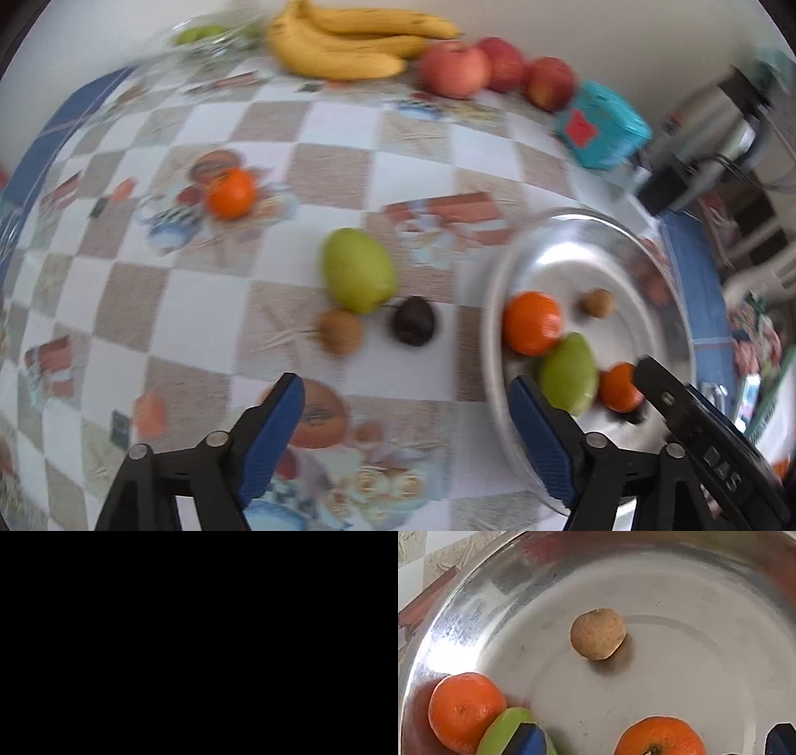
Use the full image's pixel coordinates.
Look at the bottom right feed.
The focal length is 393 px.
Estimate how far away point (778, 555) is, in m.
0.180
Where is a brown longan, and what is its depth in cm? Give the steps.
Location: (596, 633)
Endpoints: (579, 653), (616, 611)
Apparent size = √((616 − 579)² + (653 − 611)²) = 56 px
True size ≈ 2.6 cm
Distance from the camera = focal length × true size / apparent size = 393 × 2.6 / 56 = 18.2 cm
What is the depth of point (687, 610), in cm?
20.0
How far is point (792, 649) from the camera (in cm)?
17.8
